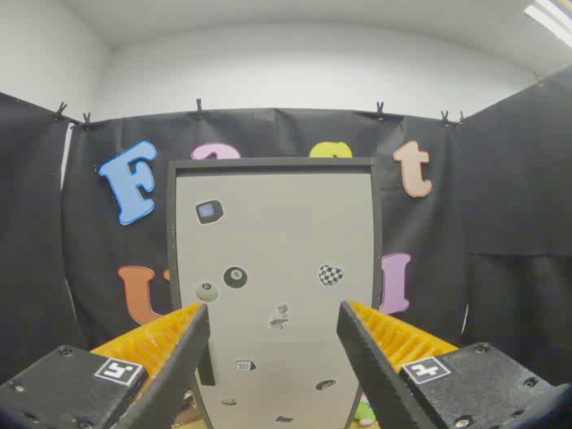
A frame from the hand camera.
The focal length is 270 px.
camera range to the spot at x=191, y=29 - 138.4 cm
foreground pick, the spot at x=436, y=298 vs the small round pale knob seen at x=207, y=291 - the small round pale knob seen at x=207, y=291
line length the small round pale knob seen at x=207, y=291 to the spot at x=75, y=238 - 86.7 cm
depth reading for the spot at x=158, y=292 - 89.0 cm
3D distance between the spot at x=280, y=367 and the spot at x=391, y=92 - 164.8 cm
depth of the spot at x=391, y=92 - 136.9 cm
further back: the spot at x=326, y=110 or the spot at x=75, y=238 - the spot at x=326, y=110
